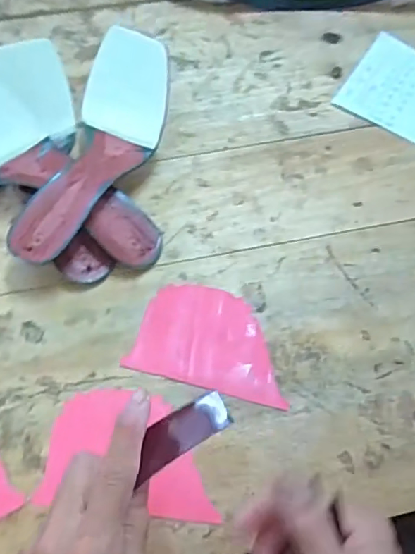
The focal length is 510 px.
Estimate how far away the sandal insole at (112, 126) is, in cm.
46.9
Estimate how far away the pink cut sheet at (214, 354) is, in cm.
43.1
